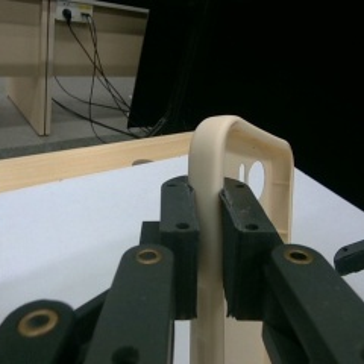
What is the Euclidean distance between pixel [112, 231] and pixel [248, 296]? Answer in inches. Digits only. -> 11.7
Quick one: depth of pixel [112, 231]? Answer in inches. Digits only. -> 14.2
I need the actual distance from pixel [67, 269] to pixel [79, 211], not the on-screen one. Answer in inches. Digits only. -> 3.3
